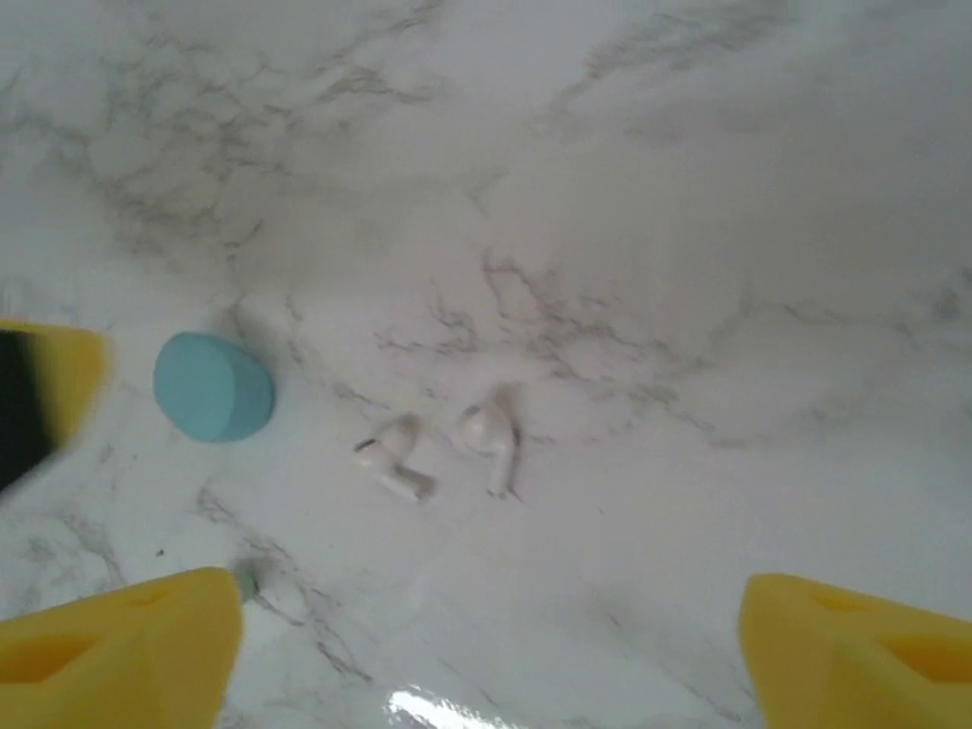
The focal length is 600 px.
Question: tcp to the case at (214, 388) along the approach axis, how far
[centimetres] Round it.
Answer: around 15 centimetres

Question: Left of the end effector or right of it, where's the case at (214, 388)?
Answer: left

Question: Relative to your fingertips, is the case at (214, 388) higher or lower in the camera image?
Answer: higher

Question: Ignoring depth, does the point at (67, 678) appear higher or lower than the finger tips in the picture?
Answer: lower

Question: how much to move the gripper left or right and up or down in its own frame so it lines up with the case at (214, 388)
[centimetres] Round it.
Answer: left by 12 centimetres, down by 5 centimetres

